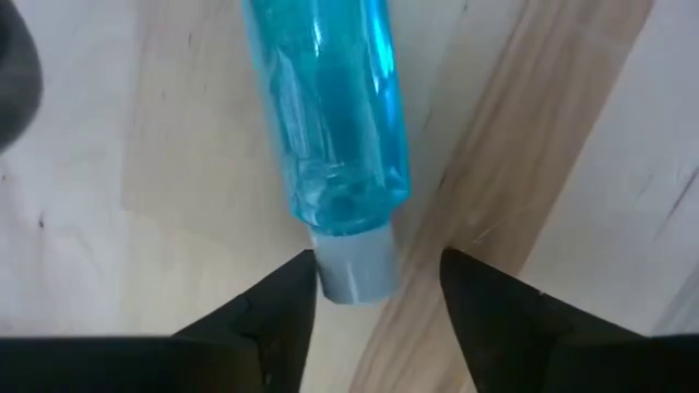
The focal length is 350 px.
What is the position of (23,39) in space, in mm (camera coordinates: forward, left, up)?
(99, 93, 45)

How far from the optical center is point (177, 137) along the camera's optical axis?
10.1cm

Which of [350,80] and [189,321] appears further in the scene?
[189,321]

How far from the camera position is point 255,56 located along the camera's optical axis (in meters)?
0.080

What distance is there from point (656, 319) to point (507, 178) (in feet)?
0.192

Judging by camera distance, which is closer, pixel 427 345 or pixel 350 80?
pixel 350 80

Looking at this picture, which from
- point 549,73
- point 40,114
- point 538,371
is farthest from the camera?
point 40,114

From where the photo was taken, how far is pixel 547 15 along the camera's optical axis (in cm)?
8.0

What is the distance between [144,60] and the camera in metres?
0.096

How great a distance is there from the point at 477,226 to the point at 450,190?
13 millimetres

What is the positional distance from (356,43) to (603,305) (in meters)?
0.096

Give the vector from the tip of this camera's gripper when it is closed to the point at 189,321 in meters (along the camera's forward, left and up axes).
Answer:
(0.010, 0.065, -0.022)

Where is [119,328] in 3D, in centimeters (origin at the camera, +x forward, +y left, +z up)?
(12.4, 8.2, -4.6)

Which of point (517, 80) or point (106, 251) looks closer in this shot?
point (517, 80)

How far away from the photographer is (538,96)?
8.5cm

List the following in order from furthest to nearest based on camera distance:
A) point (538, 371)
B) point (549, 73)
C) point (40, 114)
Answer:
point (40, 114) > point (549, 73) > point (538, 371)

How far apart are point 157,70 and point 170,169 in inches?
1.10

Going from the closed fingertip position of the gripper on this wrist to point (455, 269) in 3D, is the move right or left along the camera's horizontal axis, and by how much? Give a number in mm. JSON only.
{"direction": "right", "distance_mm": 18}

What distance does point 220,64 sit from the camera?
0.308ft

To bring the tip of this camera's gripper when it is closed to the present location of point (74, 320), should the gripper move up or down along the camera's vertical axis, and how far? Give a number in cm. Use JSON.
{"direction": "down", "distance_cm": 2.4}

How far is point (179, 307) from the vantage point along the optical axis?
0.118 metres

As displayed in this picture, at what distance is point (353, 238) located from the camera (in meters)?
0.086

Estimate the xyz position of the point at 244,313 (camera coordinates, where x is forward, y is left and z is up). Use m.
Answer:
(0.065, 0.020, -0.021)

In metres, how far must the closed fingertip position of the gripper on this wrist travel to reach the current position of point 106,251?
0.092

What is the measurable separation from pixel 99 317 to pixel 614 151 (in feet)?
0.550

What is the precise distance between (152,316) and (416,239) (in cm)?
9.4

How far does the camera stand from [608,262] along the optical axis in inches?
3.71
